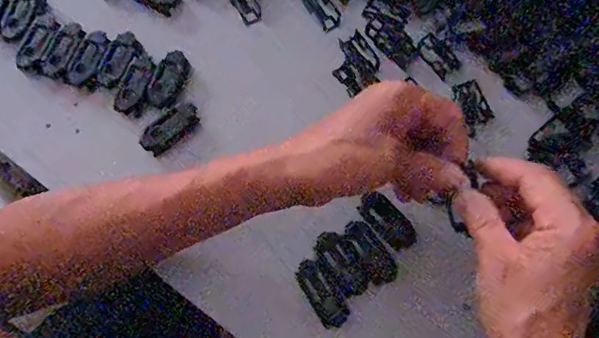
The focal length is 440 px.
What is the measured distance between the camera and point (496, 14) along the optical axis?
1.284ft

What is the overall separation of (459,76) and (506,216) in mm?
163

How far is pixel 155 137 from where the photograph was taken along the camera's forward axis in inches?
13.65

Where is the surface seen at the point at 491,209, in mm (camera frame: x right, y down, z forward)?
(115, 24, 266)

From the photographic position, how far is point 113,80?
0.358m

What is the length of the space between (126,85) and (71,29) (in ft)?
0.226

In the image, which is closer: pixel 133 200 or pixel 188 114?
pixel 133 200

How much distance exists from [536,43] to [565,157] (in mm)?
105

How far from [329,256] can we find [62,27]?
288 mm

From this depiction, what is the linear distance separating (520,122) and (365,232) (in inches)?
6.73

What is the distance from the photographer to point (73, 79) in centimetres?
35.6

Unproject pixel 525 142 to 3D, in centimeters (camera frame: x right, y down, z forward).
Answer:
(19.0, -2.2, 37.2)

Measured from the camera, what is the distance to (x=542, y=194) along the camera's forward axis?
246 mm

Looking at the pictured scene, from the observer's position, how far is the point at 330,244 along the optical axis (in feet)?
1.078

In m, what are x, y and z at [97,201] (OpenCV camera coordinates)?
(-0.121, 0.019, 0.264)

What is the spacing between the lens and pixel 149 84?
359 millimetres

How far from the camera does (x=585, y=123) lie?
0.374m

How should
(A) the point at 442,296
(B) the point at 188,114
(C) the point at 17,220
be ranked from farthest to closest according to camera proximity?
(B) the point at 188,114 → (A) the point at 442,296 → (C) the point at 17,220

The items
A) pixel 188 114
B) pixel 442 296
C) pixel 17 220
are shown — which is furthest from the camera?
pixel 188 114

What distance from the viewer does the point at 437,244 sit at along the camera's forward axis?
32.7 cm

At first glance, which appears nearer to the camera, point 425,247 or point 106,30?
point 425,247

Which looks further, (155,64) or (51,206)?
(155,64)

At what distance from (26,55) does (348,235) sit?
0.296 meters
